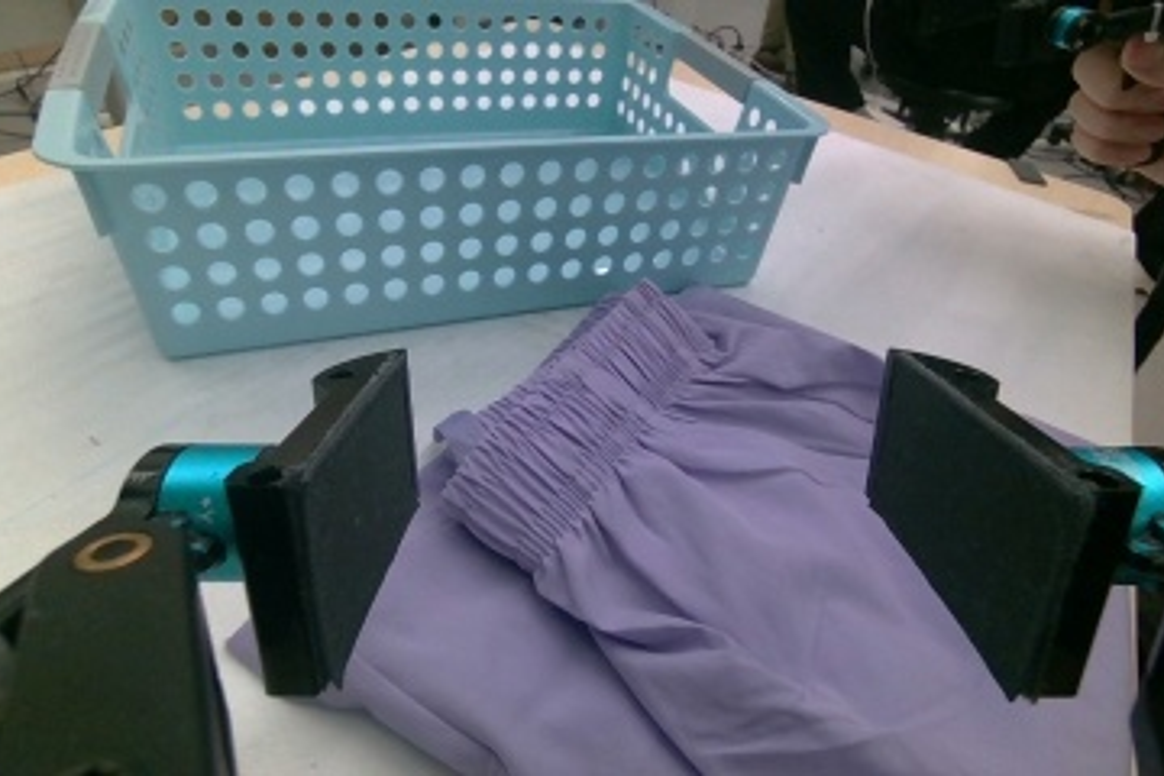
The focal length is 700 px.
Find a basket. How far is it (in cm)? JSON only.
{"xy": [383, 166], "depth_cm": 24.1}
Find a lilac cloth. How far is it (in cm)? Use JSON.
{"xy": [661, 476], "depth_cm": 21.3}
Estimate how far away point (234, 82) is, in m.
0.374
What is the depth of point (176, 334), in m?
0.257
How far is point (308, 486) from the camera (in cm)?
7.1
